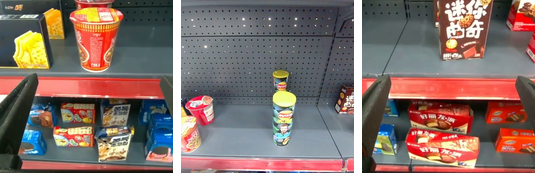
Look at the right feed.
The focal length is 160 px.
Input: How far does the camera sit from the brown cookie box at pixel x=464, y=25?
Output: 28.9 cm
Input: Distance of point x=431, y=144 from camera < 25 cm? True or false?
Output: False
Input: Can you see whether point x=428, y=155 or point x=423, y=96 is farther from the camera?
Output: Point x=428, y=155
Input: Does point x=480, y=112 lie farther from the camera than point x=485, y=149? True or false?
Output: True
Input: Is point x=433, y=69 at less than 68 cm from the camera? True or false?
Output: True
